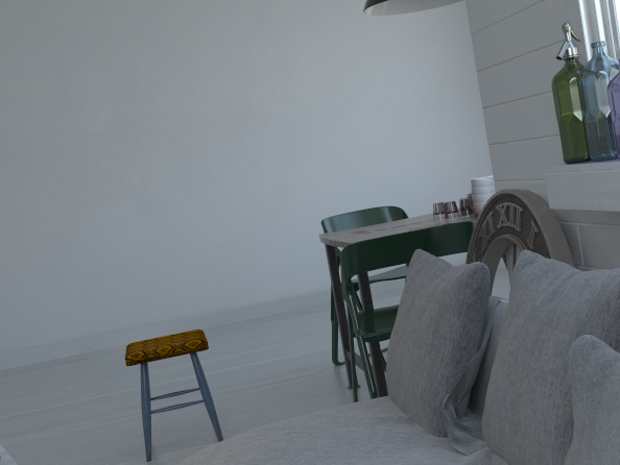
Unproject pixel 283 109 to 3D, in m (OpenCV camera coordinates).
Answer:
(-0.25, -1.17, 8.82)

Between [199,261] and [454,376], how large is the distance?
630 cm

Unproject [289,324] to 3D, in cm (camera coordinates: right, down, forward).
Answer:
(-17, 81, 812)

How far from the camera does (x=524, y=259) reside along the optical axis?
245 cm

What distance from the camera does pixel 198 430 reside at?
520 centimetres

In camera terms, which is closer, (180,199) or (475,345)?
(475,345)

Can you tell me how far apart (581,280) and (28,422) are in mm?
4854

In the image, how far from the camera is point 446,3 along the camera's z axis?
17.5 feet

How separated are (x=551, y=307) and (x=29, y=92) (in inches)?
280

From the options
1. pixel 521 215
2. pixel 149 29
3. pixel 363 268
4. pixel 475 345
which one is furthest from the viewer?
pixel 149 29

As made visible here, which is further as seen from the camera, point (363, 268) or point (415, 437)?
point (363, 268)

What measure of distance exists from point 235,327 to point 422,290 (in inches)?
224

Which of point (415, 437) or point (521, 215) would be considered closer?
point (415, 437)

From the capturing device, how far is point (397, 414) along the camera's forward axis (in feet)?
9.35

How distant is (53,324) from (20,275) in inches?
20.8

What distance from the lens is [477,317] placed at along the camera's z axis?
261 cm

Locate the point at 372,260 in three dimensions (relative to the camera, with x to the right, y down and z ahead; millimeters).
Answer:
(273, 121, 4044)

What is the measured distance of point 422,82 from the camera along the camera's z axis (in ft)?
29.7

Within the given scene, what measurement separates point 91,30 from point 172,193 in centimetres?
163

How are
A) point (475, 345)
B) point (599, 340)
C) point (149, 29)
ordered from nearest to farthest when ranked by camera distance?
point (599, 340) < point (475, 345) < point (149, 29)

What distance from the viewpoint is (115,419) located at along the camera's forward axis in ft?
19.1

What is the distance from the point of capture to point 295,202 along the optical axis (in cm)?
888

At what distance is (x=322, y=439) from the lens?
2726 mm
